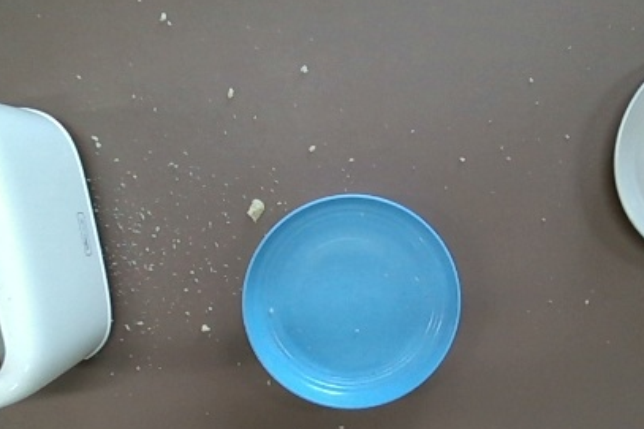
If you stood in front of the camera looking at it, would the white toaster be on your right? yes
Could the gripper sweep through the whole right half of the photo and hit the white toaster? no
